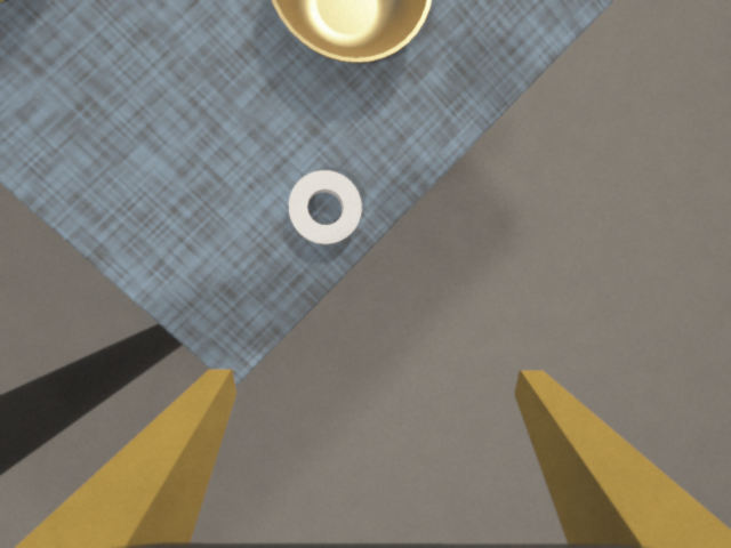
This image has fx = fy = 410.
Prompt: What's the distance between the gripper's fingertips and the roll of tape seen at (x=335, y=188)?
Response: Distance from the fingertips to the roll of tape seen at (x=335, y=188): 0.261 m.

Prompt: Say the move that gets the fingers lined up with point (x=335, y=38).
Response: The alignment correction needed for point (x=335, y=38) in the gripper's own frame is 0.031 m left and 0.114 m up.

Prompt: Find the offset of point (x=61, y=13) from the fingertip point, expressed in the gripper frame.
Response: Seen from the gripper's frame, the fingertips reach point (x=61, y=13) by moving 0.259 m left, 0.131 m up and 0.305 m forward.

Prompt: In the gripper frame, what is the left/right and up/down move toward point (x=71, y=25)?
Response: To aim the arm at point (x=71, y=25), jog it 0.251 m left and 0.122 m up.

